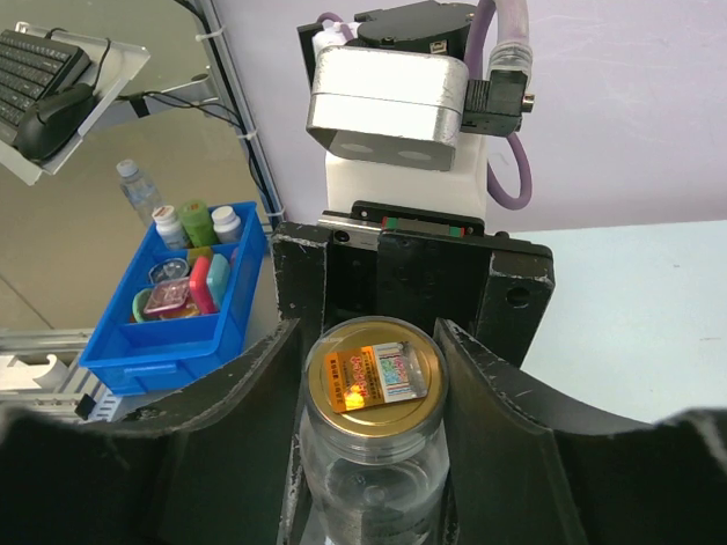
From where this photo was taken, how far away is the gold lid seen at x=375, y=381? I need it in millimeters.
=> around 120 millimeters
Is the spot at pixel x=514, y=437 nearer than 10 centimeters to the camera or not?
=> yes
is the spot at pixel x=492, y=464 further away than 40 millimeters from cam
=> yes
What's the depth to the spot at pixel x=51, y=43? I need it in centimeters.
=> around 55.9 centimeters
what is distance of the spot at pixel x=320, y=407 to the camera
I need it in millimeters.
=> around 119 millimeters
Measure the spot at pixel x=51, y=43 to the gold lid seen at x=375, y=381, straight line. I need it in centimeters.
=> around 66.3 centimeters
